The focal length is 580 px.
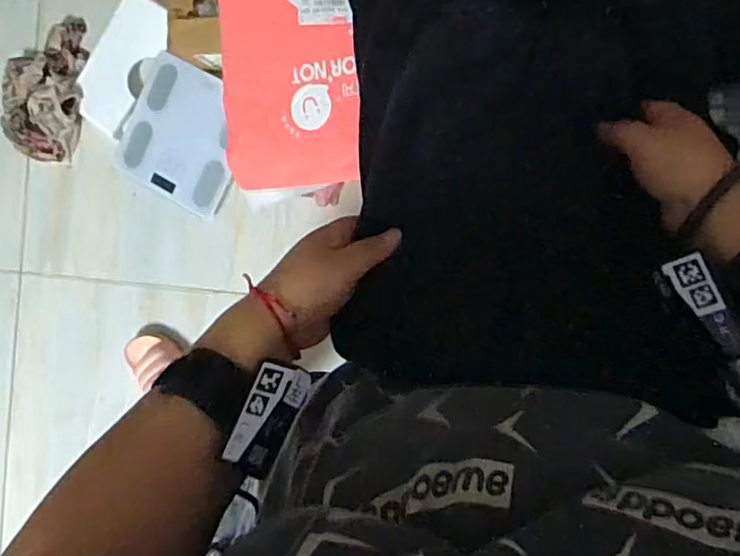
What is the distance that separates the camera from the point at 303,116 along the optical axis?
0.813 metres

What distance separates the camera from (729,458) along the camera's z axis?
0.308m

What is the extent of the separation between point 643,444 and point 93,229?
1.168 metres

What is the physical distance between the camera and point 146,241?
1.181 m

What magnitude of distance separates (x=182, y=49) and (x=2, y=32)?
0.535m

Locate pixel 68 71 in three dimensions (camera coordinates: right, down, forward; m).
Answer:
(-0.620, -0.426, 1.209)

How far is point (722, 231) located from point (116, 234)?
1.125 m

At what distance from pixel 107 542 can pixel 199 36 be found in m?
0.947

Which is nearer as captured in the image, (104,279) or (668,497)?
(668,497)

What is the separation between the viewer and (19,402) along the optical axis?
1.258m

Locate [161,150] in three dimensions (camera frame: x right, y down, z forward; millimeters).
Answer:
(-417, -255, 1173)

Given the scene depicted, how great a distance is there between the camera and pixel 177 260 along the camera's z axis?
1.166 metres

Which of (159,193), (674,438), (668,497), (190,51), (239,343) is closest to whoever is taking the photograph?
(668,497)

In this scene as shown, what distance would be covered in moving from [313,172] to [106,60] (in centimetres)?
64.5

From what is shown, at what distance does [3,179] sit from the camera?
1283 mm

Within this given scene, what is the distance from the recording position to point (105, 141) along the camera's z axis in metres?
1.200

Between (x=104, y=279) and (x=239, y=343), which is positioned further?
(x=104, y=279)

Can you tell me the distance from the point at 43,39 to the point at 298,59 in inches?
31.33

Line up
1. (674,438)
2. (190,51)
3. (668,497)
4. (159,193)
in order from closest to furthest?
(668,497)
(674,438)
(190,51)
(159,193)

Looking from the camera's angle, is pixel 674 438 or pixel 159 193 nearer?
pixel 674 438

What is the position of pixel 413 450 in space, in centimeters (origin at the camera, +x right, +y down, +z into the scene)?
(2.6, 10.0, 34.0)

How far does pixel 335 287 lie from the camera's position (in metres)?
0.416

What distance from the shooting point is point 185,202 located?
115.1 cm
